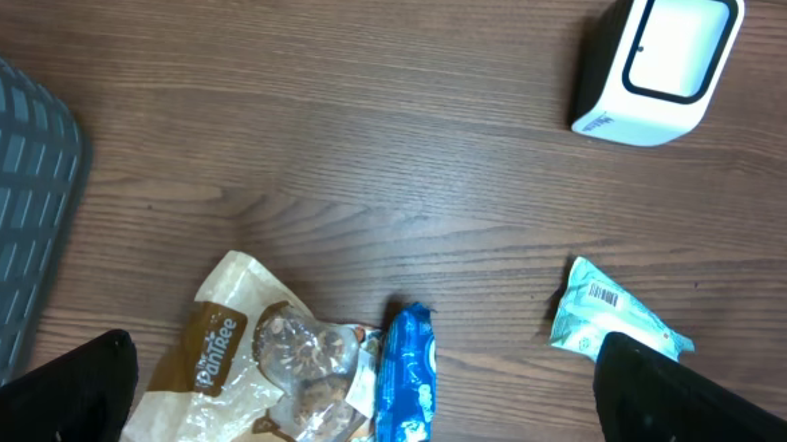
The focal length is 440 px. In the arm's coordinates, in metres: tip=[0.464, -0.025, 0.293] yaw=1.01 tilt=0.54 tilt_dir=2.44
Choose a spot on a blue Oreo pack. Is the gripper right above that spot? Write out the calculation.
Blue Oreo pack: at (406, 373)
Where the gripper would land: (330, 264)
Error right in the picture ≈ 0.062 m
Error up in the picture ≈ -0.084 m
Picture right, in the arm's axes = (cos(yaw), sin(yaw)) = (cos(1.01), sin(1.01)) = (0.532, 0.847)
Picture up, in the arm's axes = (-sin(yaw), cos(yaw)) = (-0.847, 0.532)
Move = error right · picture right + error up · picture up = 0.062 · (0.532, 0.847) + (-0.084) · (-0.847, 0.532) = (0.104, 0.008) m
Goal = tip + move = (0.464, -0.025) + (0.104, 0.008) = (0.568, -0.017) m
Distance to move = √(0.104² + 0.008²) = 0.104 m
Lined up (within 0.02 m)? 0.104 ≥ 0.02, so no
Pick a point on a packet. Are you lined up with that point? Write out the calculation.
Packet: at (264, 377)
Where the gripper would land: (330, 264)
Error right in the picture ≈ -0.052 m
Error up in the picture ≈ -0.088 m
Picture right, in the arm's axes = (cos(yaw), sin(yaw)) = (cos(1.01), sin(1.01)) = (0.532, 0.847)
Picture up, in the arm's axes = (-sin(yaw), cos(yaw)) = (-0.847, 0.532)
Move = error right · picture right + error up · picture up = -0.052 · (0.532, 0.847) + (-0.088) · (-0.847, 0.532) = (0.047, -0.091) m
Goal = tip + move = (0.464, -0.025) + (0.047, -0.091) = (0.511, -0.116) m
Distance to move = √(0.047² + (-0.091)²) = 0.102 m
Lined up (within 0.02 m)? 0.102 ≥ 0.02, so no
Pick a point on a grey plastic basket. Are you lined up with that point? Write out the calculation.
Grey plastic basket: at (7, 142)
Where the gripper would land: (330, 264)
Error right in the picture ≈ -0.205 m
Error up in the picture ≈ 0.082 m
Picture right, in the arm's axes = (cos(yaw), sin(yaw)) = (cos(1.01), sin(1.01)) = (0.532, 0.847)
Picture up, in the arm's axes = (-sin(yaw), cos(yaw)) = (-0.847, 0.532)
Move = error right · picture right + error up · picture up = -0.205 · (0.532, 0.847) + 0.082 · (-0.847, 0.532) = (-0.179, -0.130) m
Goal = tip + move = (0.464, -0.025) + (-0.179, -0.130) = (0.285, -0.155) m
Distance to move = √((-0.179)² + (-0.130)²) = 0.221 m
Lined up (within 0.02 m)? 0.221 ≥ 0.02, so no
